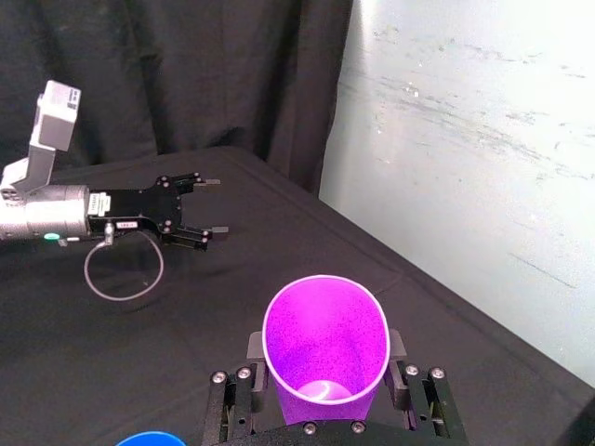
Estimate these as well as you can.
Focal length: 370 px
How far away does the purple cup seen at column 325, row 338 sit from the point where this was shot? 0.198 m
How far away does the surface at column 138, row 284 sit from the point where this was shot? 0.483 m
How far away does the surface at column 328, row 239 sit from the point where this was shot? 0.612 m
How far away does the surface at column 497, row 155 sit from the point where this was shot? 0.679 m
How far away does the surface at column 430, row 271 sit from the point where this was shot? 0.882 m
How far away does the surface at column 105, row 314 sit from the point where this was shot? 0.436 m
